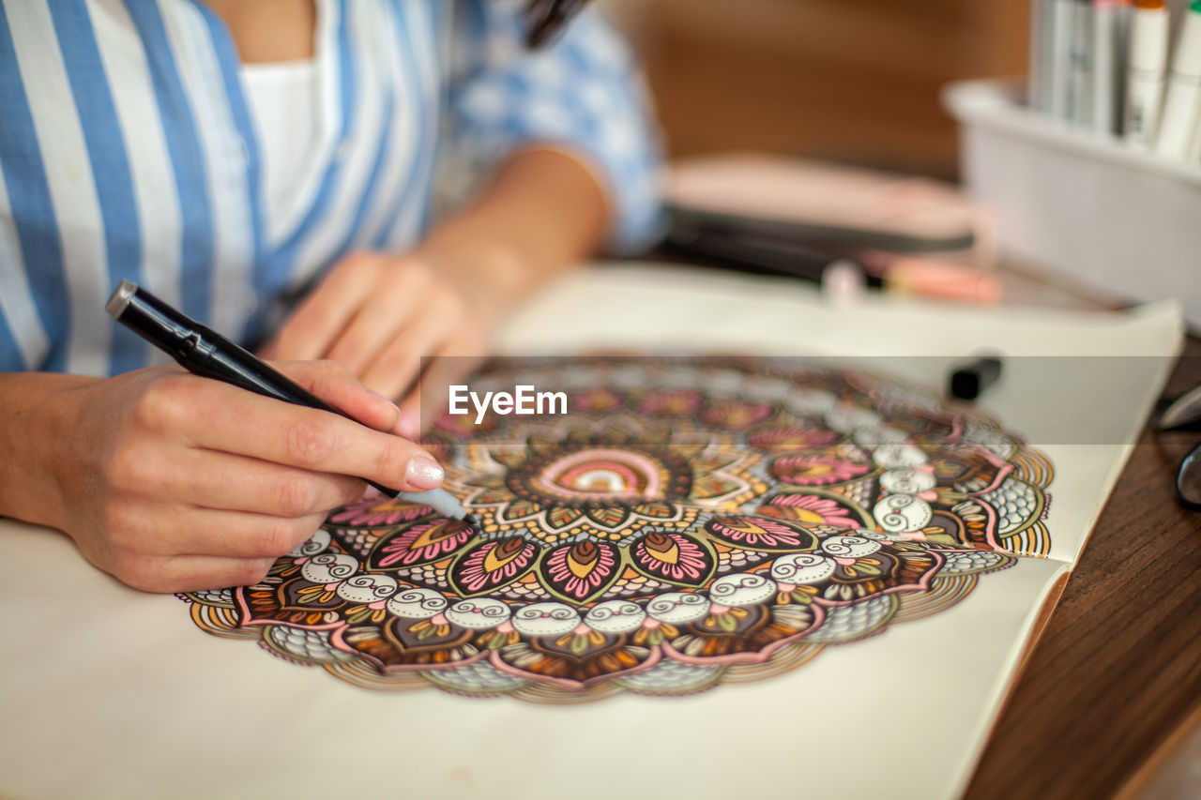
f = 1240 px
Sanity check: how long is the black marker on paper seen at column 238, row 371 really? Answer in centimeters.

Probably 13.5 cm.

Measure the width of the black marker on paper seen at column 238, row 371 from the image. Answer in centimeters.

It measures about 1.1 cm.

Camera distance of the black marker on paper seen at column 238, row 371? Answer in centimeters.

Depth: 39.6 cm.

